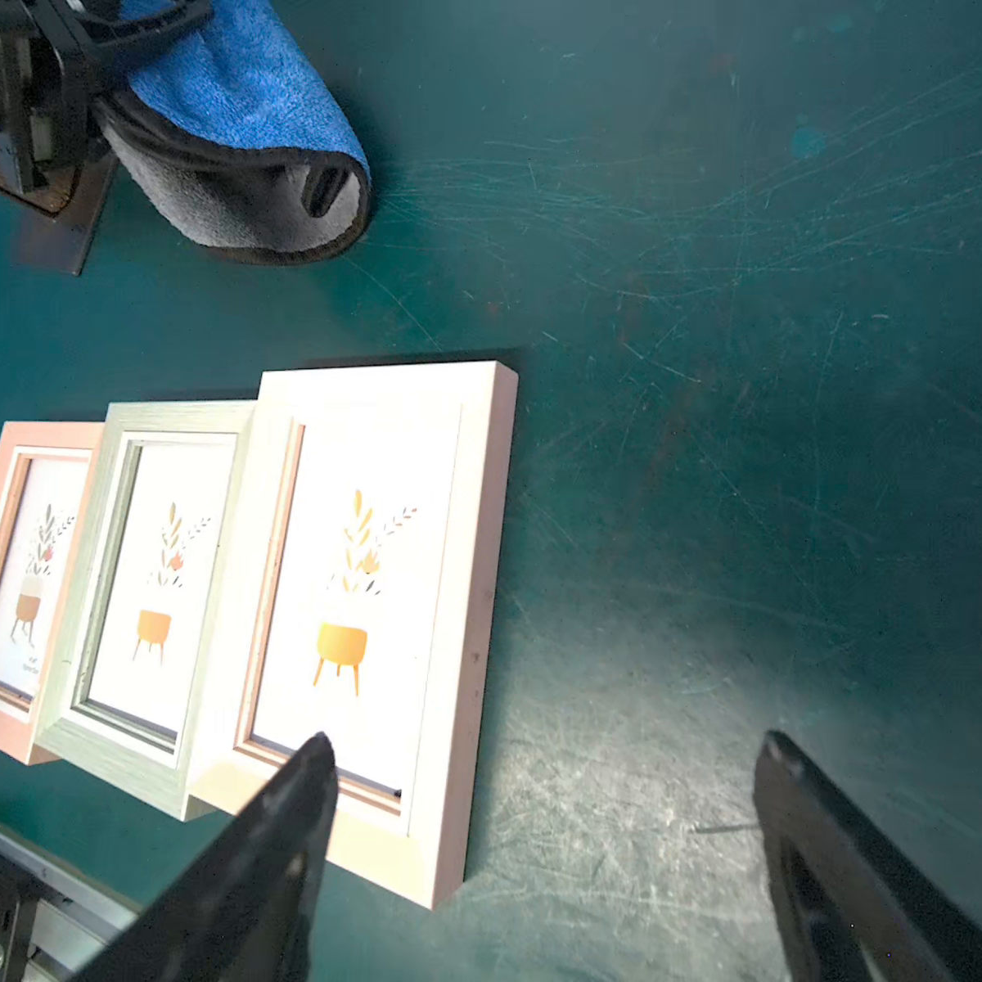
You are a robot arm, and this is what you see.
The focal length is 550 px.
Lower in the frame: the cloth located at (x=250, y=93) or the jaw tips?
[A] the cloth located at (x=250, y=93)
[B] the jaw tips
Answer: B
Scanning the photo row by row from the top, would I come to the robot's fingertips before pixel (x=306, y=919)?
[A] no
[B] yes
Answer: B
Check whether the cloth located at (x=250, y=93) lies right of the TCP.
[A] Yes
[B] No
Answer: B
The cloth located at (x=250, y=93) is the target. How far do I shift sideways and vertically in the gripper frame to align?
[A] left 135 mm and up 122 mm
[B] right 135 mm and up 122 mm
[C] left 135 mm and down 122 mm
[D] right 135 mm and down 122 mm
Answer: A
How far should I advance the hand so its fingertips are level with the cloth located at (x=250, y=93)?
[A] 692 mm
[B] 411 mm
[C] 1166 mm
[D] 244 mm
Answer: D
